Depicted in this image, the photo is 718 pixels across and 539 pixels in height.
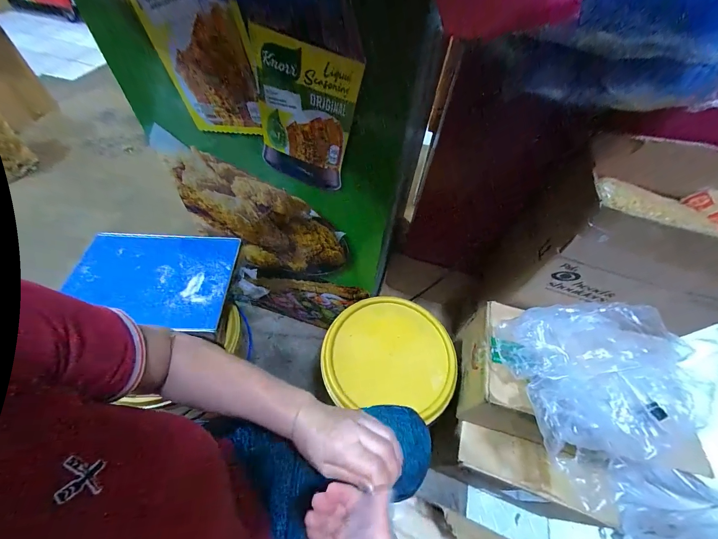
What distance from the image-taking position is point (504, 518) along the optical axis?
737mm

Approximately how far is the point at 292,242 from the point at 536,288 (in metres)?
0.50

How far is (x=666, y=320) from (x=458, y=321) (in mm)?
570

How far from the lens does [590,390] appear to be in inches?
16.99

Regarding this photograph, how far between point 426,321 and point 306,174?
42.1 cm

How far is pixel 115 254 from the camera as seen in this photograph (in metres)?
0.65

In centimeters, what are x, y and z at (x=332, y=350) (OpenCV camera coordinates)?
(-5.8, 17.8, 66.3)

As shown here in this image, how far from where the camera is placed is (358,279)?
2.320 feet

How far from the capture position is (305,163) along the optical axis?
498mm

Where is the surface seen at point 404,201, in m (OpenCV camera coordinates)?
(0.122, -0.181, 0.803)

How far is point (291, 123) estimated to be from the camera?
1.501ft

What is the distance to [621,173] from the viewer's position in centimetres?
58.3

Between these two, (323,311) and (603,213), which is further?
(323,311)

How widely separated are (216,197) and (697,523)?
1158mm

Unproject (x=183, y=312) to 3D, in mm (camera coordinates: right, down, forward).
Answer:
(-333, 82, 571)

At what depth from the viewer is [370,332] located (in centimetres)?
69.7

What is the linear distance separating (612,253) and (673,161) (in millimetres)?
251

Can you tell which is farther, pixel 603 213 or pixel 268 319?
pixel 268 319

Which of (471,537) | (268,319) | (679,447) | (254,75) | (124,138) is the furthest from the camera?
(124,138)

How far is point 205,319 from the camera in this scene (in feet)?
1.86

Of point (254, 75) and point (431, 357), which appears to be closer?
point (254, 75)

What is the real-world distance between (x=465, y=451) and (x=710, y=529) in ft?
1.50

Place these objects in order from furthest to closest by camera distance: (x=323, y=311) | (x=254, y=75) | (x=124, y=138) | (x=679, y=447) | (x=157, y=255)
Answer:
1. (x=124, y=138)
2. (x=323, y=311)
3. (x=157, y=255)
4. (x=679, y=447)
5. (x=254, y=75)
